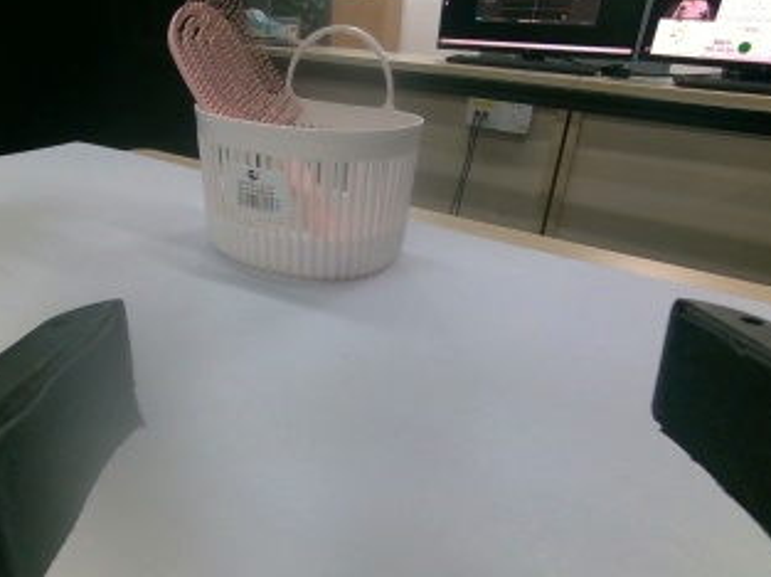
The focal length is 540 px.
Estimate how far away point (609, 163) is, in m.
1.383
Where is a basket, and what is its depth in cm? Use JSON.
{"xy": [311, 181], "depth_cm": 32.4}
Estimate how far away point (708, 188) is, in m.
1.301
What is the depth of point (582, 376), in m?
0.278
